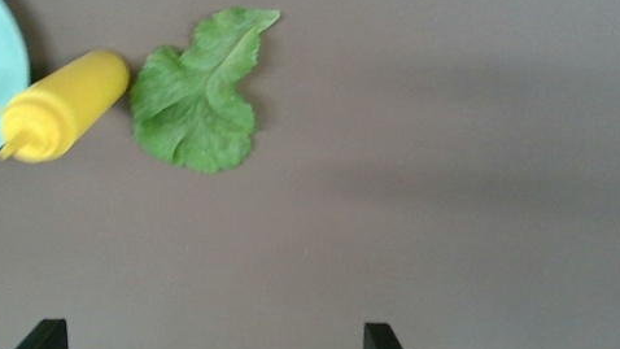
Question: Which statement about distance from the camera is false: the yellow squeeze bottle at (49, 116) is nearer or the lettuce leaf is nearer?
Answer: the lettuce leaf is nearer

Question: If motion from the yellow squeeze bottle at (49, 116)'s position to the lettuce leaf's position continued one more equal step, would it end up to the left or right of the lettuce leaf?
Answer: right

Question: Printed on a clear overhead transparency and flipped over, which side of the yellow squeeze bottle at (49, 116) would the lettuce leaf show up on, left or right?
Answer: left

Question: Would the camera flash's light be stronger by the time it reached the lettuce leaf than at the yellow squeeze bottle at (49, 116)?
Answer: no

